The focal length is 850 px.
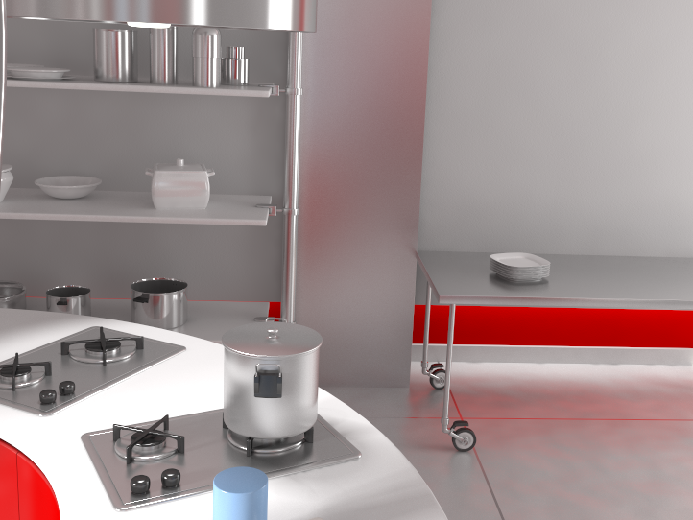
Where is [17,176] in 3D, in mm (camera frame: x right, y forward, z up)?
(-1483, 3881, 381)

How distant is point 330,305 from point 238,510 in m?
2.79

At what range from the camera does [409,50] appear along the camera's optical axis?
375 cm

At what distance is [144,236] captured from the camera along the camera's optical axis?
3.98m

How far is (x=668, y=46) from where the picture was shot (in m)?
3.87

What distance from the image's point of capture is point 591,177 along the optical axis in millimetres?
4010

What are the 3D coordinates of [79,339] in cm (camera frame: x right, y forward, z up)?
(-66, 214, -19)

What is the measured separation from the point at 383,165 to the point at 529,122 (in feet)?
2.36

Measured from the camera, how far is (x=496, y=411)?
3.93m

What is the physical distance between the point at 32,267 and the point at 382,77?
1.84 meters

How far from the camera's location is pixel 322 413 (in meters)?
1.78

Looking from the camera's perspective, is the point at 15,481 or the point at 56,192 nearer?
the point at 15,481

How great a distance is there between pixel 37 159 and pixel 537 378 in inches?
103

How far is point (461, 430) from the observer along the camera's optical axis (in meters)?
3.51

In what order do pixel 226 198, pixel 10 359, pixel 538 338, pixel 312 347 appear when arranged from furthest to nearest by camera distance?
pixel 538 338 → pixel 226 198 → pixel 10 359 → pixel 312 347

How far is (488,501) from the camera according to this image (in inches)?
125

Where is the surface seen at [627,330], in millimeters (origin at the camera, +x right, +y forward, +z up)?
(1505, 4539, -378)

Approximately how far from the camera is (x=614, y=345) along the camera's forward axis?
180 inches

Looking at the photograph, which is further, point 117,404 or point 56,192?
point 56,192

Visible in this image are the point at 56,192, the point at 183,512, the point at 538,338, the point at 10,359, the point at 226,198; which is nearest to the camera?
the point at 183,512

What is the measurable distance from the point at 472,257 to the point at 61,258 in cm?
190

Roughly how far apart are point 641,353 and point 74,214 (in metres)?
2.99
